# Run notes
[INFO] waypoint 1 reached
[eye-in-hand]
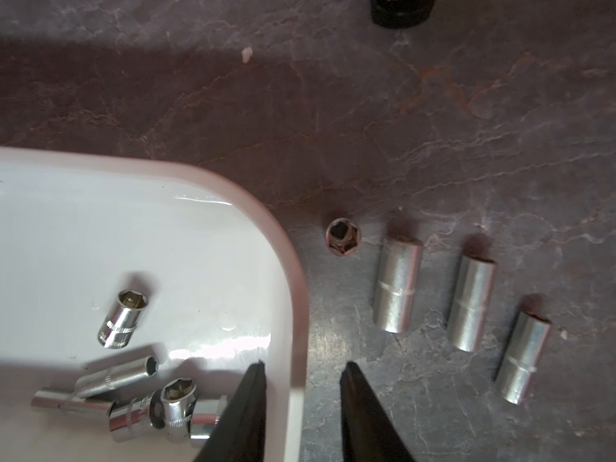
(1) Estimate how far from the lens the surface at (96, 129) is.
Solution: around 14.7 cm
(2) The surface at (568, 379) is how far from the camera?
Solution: around 17.9 cm
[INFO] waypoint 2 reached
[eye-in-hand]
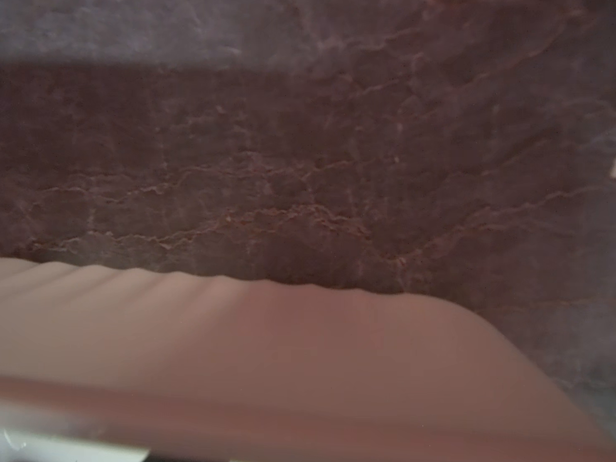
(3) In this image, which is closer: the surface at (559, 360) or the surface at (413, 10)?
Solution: the surface at (413, 10)
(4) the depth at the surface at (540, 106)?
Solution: around 8.4 cm
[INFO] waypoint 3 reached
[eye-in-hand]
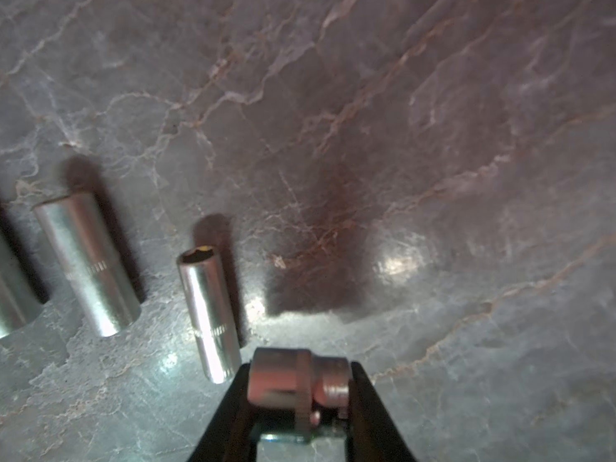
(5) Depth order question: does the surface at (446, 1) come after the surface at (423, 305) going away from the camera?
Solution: nope
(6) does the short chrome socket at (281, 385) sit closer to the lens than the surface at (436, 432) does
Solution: yep
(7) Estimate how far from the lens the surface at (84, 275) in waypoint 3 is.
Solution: around 9.3 cm
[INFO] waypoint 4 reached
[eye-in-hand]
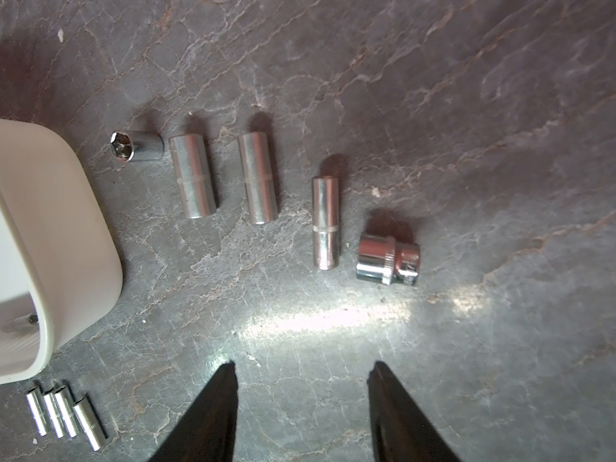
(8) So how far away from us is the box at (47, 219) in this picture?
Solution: around 16.6 cm
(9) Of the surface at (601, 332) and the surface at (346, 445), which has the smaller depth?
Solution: the surface at (601, 332)
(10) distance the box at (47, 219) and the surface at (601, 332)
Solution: around 31.0 cm
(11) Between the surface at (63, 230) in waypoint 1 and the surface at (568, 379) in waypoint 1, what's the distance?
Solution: around 30.8 cm
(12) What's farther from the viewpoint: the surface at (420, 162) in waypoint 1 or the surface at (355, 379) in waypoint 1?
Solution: the surface at (420, 162) in waypoint 1
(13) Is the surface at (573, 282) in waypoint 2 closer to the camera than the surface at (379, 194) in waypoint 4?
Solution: yep
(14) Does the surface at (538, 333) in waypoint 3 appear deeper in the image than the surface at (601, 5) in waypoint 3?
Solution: yep
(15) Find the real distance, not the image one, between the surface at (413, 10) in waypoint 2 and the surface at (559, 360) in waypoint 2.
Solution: around 12.2 cm
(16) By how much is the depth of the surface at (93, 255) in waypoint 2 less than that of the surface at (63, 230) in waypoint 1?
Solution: 4.5 cm
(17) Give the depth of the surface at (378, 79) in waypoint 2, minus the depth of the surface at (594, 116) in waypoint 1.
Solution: -6.7 cm
